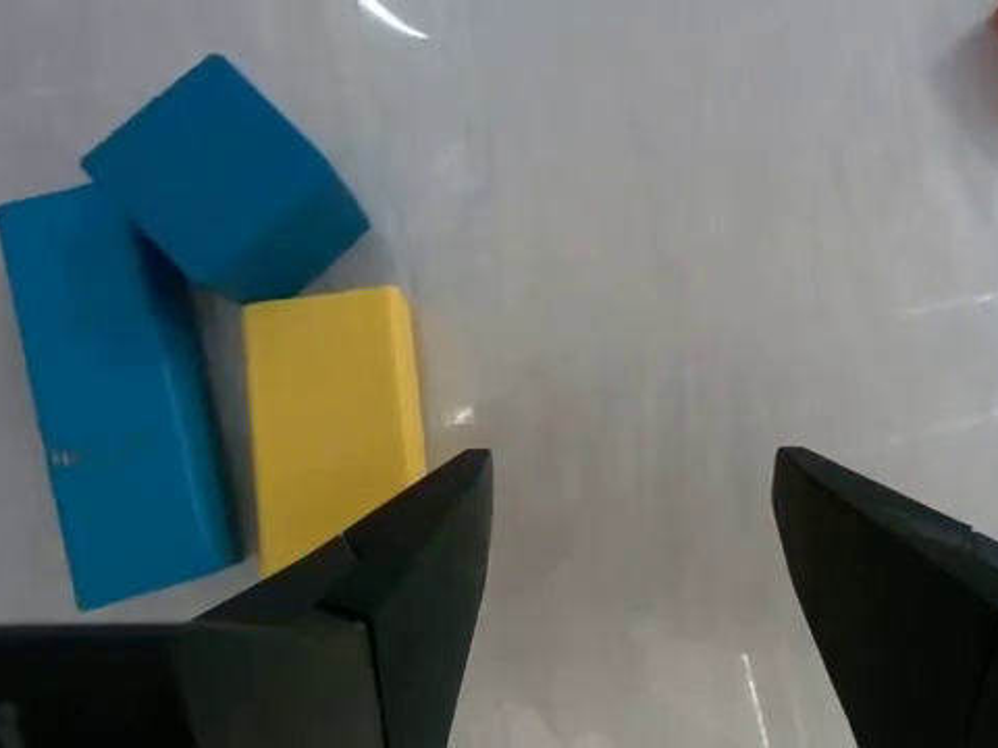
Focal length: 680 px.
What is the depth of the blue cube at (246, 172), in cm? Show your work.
True span ≈ 2.9 cm
Endpoints: (164, 255), (295, 124)
Apparent span = √((295 − 164)² + (255 − 124)²) = 185 px
Depth = focal length × true span / apparent span = 680 × 2.9 / 185 = 10.7 cm
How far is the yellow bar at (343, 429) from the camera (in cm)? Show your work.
True span ≈ 2.7 cm
Endpoints: (250, 437), (420, 424)
Apparent span = √((420 − 250)² + (437 − 424)²) = 170 px
Depth = focal length × true span / apparent span = 680 × 2.7 / 170 = 10.8 cm
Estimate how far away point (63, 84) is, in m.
0.133
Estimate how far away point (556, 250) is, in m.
0.138
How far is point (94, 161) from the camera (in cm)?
10.2
